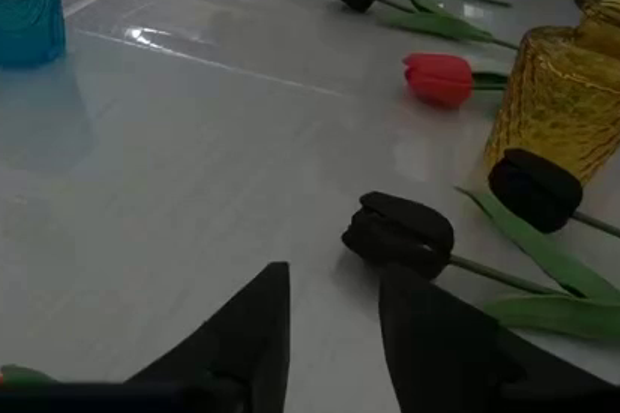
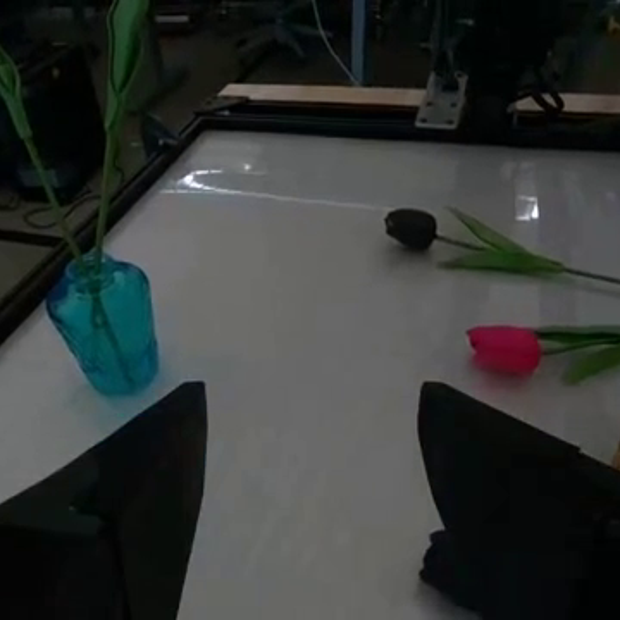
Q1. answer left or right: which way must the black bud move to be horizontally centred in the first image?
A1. left

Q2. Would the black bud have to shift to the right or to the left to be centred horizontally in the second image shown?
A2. left

